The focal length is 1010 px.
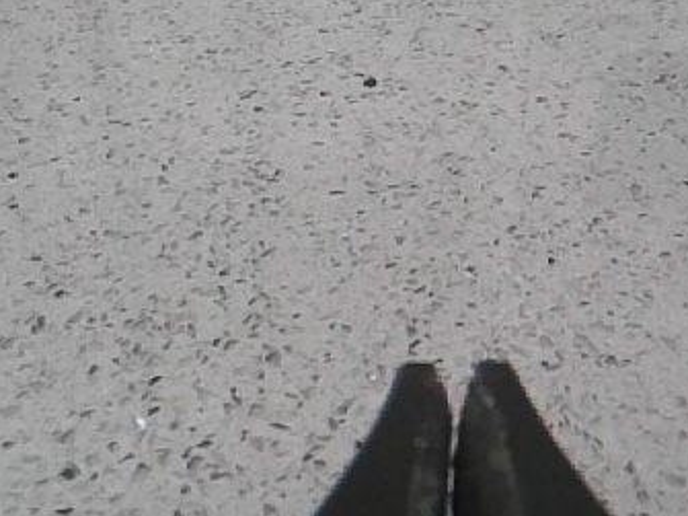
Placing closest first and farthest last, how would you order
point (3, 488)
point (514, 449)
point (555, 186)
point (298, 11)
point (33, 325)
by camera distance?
1. point (514, 449)
2. point (3, 488)
3. point (33, 325)
4. point (555, 186)
5. point (298, 11)

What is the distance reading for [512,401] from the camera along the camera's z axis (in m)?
0.101

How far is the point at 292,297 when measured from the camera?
201mm

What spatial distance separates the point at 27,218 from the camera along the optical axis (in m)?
0.223

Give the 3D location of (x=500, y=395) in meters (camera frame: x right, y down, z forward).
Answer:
(0.016, 0.014, 0.102)

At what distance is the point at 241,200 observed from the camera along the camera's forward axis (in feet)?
0.737

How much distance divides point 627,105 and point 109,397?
0.463 ft

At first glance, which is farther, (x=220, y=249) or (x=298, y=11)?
(x=298, y=11)

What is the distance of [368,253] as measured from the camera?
0.209 metres

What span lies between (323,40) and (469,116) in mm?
55

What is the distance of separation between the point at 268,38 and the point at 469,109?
0.217 feet

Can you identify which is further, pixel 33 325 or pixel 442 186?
pixel 442 186

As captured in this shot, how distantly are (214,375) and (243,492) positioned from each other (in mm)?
26

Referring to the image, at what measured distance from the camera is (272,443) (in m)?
0.175

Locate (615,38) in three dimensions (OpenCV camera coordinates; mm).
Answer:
(76, -61, 273)

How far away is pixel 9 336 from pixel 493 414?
125mm

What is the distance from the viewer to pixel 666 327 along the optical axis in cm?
18.9

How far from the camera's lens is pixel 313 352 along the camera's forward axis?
190 mm

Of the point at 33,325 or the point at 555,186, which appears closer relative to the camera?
the point at 33,325

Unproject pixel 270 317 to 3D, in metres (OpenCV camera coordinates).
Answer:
(-0.014, 0.011, 0.197)

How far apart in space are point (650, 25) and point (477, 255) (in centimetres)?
11.4

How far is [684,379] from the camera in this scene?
0.589ft

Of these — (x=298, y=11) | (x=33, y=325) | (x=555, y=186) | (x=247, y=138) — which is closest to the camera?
(x=33, y=325)
